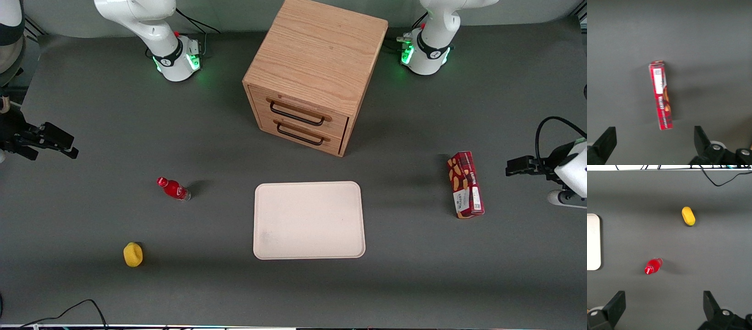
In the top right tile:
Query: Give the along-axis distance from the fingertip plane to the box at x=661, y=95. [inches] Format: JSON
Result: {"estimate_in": 8.8}
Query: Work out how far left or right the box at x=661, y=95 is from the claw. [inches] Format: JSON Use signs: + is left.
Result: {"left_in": -0.2}
